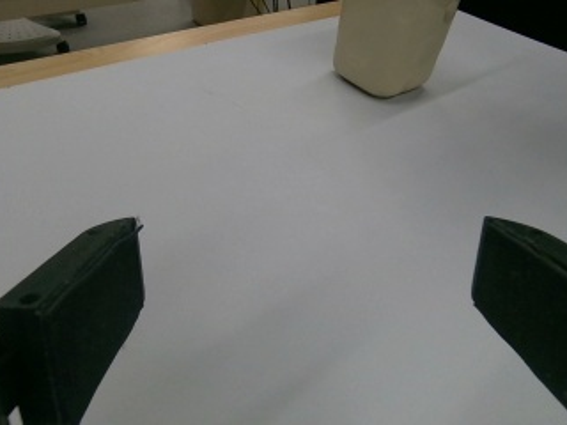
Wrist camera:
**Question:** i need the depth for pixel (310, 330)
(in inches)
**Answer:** 7.9 in.

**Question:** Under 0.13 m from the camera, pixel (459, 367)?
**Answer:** No.

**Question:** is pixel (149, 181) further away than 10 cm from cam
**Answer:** Yes.

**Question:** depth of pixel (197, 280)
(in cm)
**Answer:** 21.4 cm.

